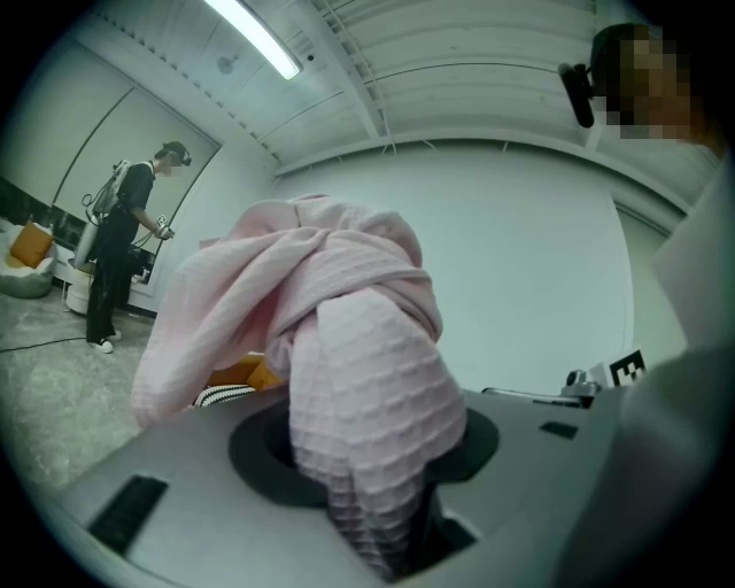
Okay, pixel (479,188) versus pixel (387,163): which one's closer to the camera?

Pixel (479,188).

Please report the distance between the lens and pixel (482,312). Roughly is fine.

~92 cm.

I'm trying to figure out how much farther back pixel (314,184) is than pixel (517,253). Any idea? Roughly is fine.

~101 cm.

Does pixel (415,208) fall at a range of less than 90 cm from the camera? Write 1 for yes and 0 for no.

0

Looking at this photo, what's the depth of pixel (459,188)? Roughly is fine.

~115 cm.

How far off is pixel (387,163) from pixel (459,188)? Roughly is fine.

~80 cm.

